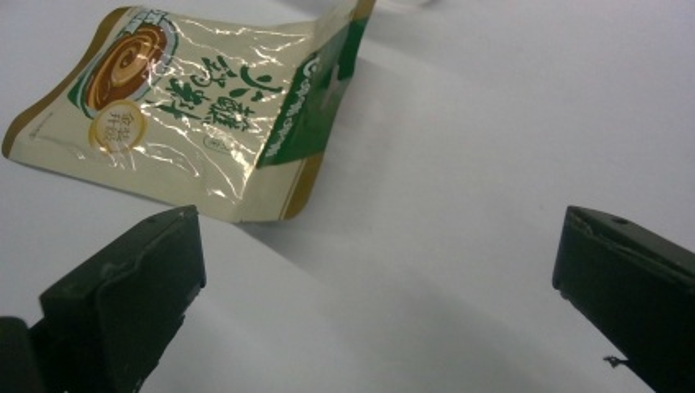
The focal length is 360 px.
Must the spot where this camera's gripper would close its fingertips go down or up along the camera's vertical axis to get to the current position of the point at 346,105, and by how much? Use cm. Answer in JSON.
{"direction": "up", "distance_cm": 5.4}

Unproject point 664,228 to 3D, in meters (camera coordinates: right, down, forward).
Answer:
(0.130, 0.013, 0.145)

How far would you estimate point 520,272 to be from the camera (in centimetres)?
14.0

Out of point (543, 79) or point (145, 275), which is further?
point (543, 79)

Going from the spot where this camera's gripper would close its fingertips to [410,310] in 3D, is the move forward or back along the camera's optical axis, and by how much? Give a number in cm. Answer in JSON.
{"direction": "forward", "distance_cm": 2.2}

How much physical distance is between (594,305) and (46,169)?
8.85 inches

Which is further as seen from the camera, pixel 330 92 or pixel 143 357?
pixel 330 92

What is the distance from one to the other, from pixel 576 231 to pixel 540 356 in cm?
6.9

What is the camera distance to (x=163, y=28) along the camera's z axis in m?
0.198

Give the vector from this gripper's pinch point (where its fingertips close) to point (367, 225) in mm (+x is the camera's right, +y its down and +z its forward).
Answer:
(0, 6, 40)

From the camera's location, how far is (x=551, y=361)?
124mm

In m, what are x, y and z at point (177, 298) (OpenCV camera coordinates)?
(-0.036, 0.022, 0.075)

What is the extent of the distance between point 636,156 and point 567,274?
120mm

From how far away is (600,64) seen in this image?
0.192 metres

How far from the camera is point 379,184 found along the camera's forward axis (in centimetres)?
16.2

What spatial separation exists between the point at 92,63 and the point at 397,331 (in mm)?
211

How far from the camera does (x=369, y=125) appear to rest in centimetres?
17.8

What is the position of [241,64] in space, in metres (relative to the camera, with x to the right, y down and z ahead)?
(-0.057, -0.072, 0.194)

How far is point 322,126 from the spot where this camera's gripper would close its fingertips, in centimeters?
4.5

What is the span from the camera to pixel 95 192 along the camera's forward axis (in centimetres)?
16.6

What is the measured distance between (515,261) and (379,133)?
0.275 ft

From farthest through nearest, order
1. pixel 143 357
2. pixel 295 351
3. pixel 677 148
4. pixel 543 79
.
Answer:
pixel 543 79 > pixel 677 148 > pixel 295 351 > pixel 143 357

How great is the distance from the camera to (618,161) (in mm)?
162

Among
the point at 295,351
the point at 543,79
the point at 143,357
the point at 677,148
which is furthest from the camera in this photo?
the point at 543,79

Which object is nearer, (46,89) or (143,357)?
(143,357)

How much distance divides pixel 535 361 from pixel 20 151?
24.9 cm

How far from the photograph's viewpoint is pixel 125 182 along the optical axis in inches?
6.47
